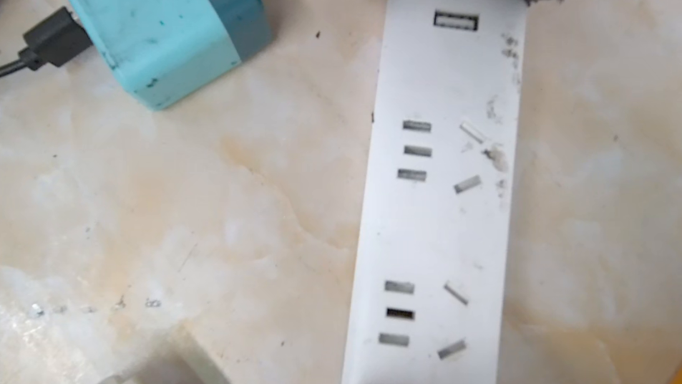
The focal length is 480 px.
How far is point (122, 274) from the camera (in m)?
0.146
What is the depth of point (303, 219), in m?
0.152
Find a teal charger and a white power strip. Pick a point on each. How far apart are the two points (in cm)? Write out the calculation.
Teal charger: at (164, 0), depth ≈ 12.9 cm
White power strip: at (422, 349), depth ≈ 12.1 cm
Gap in the image plane ≈ 10.9 cm
Depth gap = 12.9 - 12.1 = 0.8 cm
Total distance = √(gap in the image plane² + depth gap²) = √(10.9² + 0.8²) = 10.9 cm
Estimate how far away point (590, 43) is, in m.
0.166
